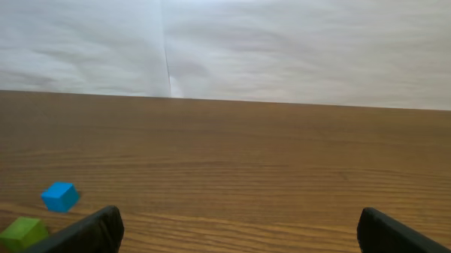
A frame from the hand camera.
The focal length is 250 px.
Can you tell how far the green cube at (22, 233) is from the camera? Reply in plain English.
The camera is 25.8 centimetres from the green cube at (22, 233).
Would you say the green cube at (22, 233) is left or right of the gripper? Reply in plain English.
Left for the green cube at (22, 233).
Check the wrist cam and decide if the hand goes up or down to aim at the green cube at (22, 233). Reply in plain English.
It has to go down to point at the green cube at (22, 233).
